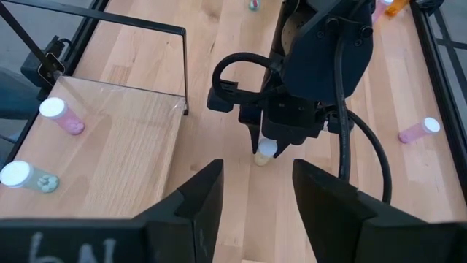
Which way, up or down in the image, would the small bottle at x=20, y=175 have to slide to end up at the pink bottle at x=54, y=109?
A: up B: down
A: up
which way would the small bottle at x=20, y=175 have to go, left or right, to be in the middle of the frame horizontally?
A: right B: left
A: right
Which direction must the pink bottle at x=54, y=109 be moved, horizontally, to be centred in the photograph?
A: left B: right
B: right
